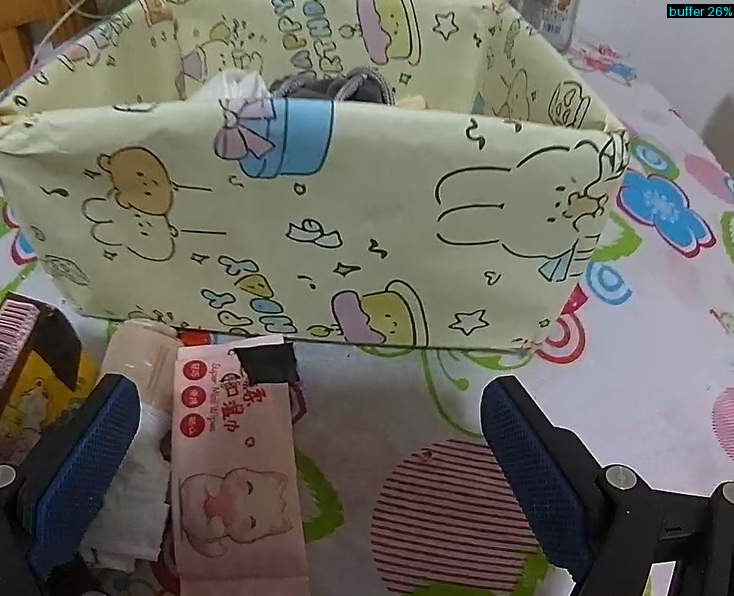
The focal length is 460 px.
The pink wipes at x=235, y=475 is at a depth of 129 mm.
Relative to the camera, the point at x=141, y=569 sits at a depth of 114 mm.
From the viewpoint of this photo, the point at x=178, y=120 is 96 mm away.
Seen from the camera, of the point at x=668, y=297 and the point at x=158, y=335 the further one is the point at x=668, y=297.
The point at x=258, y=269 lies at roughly 136 mm from the camera.
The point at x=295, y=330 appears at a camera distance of 162 mm.
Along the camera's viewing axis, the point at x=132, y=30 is 172 mm out.
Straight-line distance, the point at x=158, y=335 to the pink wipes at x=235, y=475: 60 mm.
